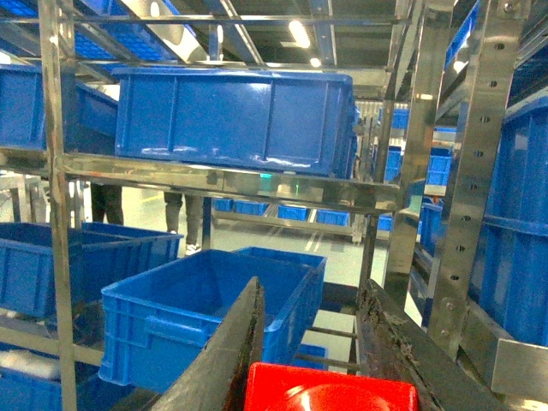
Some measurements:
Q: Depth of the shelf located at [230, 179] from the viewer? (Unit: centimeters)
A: 59.0cm
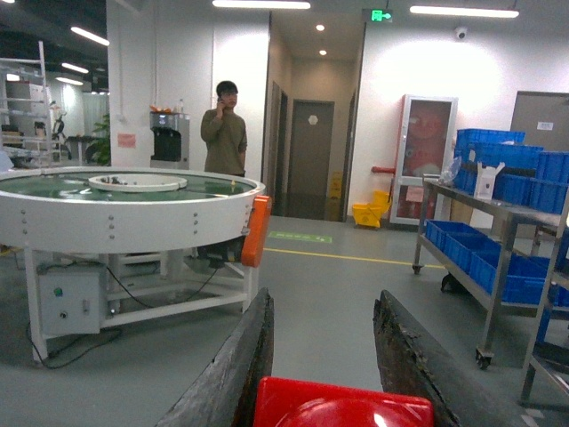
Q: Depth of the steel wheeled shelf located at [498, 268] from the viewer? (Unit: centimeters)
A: 189.4cm
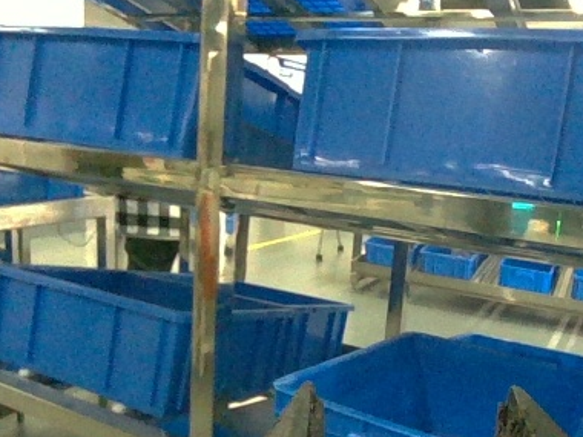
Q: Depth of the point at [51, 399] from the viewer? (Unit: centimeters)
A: 103.7cm
